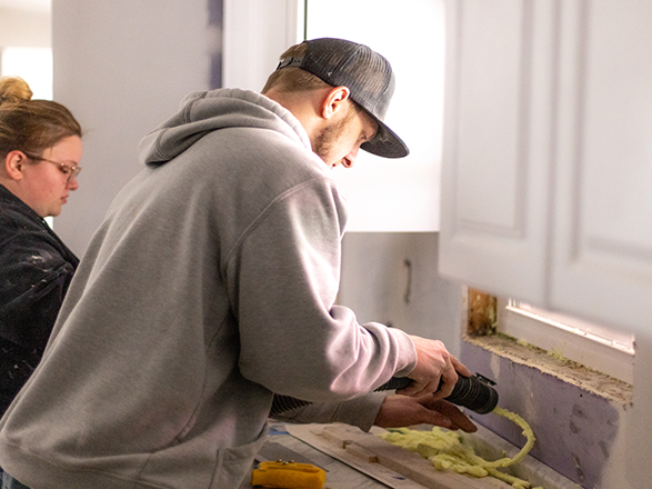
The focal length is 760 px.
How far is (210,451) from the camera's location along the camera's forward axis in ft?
3.48

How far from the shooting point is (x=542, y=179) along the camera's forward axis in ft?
2.96

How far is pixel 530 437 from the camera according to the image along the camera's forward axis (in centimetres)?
159

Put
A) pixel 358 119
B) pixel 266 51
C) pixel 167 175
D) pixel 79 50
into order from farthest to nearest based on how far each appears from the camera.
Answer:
pixel 79 50 → pixel 266 51 → pixel 358 119 → pixel 167 175

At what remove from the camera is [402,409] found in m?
1.67

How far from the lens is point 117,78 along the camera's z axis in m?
2.52

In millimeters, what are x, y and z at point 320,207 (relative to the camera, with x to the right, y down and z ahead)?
(-7, -51, 1035)

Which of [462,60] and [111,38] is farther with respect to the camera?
[111,38]

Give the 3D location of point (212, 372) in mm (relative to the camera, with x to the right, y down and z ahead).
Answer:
(-156, 177, 1051)

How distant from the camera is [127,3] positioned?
2.51 metres

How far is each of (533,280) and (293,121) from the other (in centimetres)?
46

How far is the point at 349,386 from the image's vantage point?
1.09 metres

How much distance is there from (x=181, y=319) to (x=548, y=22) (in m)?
0.60

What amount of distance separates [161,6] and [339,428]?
1.52 meters

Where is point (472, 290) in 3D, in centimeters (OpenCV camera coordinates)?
(38, 12, 196)

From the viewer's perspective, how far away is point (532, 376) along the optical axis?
1.67 m

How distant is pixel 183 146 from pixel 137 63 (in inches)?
60.5

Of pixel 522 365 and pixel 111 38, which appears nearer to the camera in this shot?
pixel 522 365

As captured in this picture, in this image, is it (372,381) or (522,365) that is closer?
(372,381)

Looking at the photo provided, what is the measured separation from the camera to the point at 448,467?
157 cm

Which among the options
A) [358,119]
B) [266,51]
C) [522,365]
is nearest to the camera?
[358,119]

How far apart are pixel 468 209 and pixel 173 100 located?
1.70m

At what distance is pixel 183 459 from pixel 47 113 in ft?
3.51
